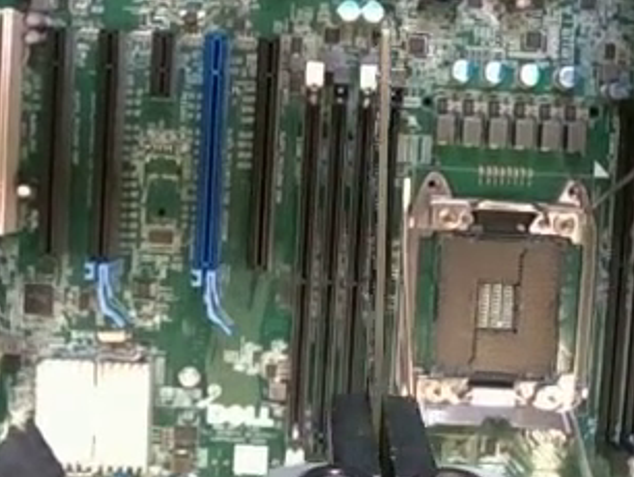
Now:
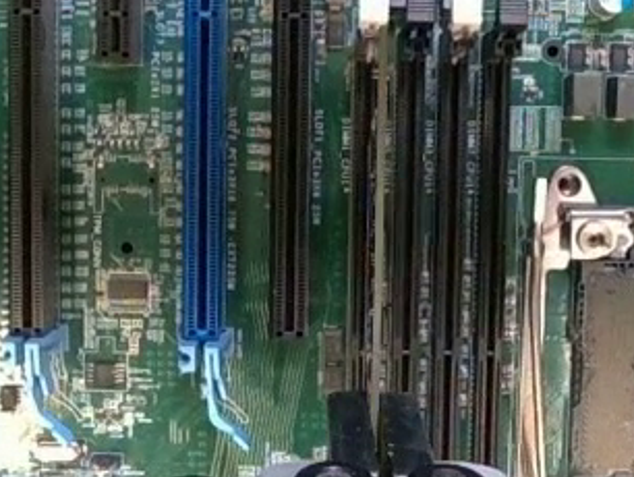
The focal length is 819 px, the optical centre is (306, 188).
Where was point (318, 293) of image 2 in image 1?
[277, 244]
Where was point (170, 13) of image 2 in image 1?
[194, 69]
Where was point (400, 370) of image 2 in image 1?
[326, 293]
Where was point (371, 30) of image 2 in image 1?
[314, 87]
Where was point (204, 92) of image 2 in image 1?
[213, 118]
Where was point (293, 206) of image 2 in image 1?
[264, 190]
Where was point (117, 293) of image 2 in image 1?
[154, 239]
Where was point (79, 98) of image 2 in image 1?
[136, 119]
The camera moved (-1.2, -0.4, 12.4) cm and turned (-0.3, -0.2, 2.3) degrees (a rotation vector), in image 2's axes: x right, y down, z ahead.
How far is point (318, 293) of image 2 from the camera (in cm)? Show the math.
Match in image 1: (277, 244)
Lens distortion: small
With the camera's turn undone = (277, 244) rotated by (0.3, 0.2, -2.3) degrees = (282, 241)
Disparity in y = 241 − 293 = -52 px
Pixels from centre = 241 − 188 = 53 px
Depth = (focal length × move down − pixels from centre × move ahead) / disparity = (819 × (-0.4) − 53 × 12.4) / (-52) = (-327.6 − 657.2) / (-52) = -984.8 / (-52) = 18.9 cm
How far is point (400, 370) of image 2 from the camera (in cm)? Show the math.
Match in image 1: (326, 293)
Lens distortion: small
With the camera's turn undone = (326, 293) rotated by (0.3, 0.2, -2.3) degrees = (333, 288)
Disparity in y = 288 − 370 = -82 px
Pixels from centre = 288 − 188 = 100 px
Depth = (focal length × move down − pixels from centre × move ahead) / disparity = (819 × (-0.4) − 100 × 12.4) / (-82) = (-327.6 − 1240) / (-82) = -1567.6 / (-82) = 19.1 cm
